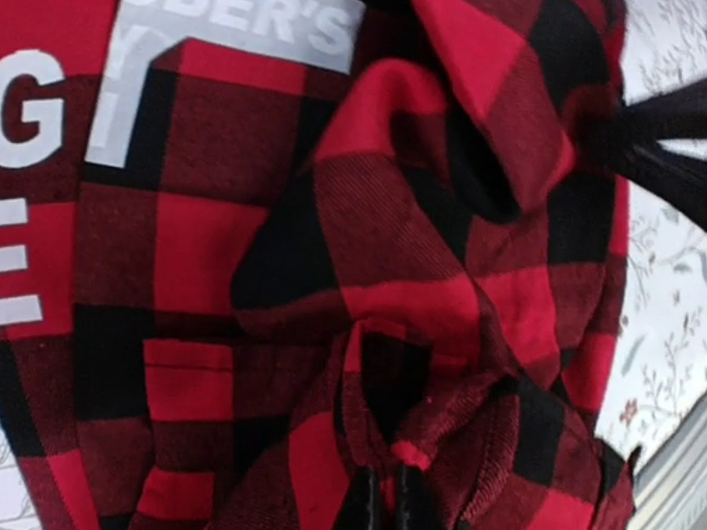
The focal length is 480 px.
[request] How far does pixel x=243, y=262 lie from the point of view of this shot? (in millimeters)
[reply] Roughly 136 mm from the viewpoint.
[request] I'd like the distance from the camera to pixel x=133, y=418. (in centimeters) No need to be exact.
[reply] Pixel x=133, y=418 sits about 13 cm away.
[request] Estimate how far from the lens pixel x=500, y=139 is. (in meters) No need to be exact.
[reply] Roughly 0.11 m from the viewpoint.
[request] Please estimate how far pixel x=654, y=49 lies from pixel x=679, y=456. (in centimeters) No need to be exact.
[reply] Roughly 29 cm in a straight line.
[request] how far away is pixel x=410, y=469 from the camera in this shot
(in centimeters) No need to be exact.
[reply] I'd say 9 cm.
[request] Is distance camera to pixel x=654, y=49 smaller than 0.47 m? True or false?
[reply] true
